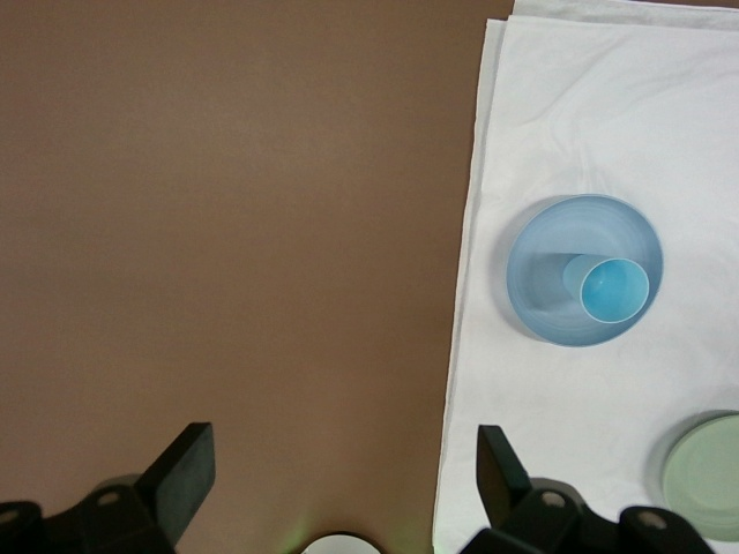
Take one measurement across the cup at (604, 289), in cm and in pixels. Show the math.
Real size: about 7.9 cm
Edge pixels: (601, 321), (608, 258)
Apparent size = sqrt((608 - 601)^2 + (321 - 258)^2) = 63 px
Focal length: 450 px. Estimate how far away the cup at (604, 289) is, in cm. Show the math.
Depth = focal length * real size / apparent size = 450 * 7.9 / 63 = 56.4 cm
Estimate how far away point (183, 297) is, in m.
0.629
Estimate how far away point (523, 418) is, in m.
0.639
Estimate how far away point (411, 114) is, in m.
0.563
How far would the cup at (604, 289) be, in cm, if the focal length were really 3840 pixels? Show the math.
Depth = focal length * real size / apparent size = 3840 * 7.9 / 63 = 481.5 cm
